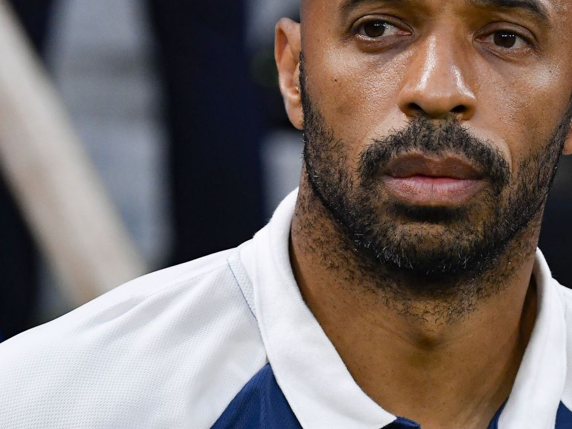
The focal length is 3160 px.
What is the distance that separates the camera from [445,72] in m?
3.79

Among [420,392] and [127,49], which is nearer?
[420,392]

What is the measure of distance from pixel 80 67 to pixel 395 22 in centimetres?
597

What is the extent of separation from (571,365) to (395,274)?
353 millimetres

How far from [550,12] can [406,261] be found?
0.44m

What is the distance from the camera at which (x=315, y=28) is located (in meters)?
4.05

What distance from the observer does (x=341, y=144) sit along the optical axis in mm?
3862

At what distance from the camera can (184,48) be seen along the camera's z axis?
653 cm

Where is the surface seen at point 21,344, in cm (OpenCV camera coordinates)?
(-31, 15, 368)

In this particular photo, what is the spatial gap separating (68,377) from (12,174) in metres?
2.02

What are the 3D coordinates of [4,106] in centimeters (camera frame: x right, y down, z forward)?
(-50, -19, 562)

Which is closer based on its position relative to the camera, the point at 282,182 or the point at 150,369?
the point at 150,369

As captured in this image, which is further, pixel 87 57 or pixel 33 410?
pixel 87 57

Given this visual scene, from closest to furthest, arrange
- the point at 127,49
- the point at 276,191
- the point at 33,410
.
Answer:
the point at 33,410
the point at 276,191
the point at 127,49

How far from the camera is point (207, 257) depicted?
414 cm

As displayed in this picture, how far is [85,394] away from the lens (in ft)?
11.8

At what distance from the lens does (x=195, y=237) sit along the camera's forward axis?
6420 mm

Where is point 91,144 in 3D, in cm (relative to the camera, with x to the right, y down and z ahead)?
(-55, -20, 893)

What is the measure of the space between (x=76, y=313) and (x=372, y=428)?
0.38 metres

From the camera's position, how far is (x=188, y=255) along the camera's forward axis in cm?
643

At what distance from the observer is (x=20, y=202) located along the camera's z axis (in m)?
5.89

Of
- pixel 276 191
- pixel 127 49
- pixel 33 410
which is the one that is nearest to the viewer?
pixel 33 410

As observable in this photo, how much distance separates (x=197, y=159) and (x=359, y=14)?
2515 mm
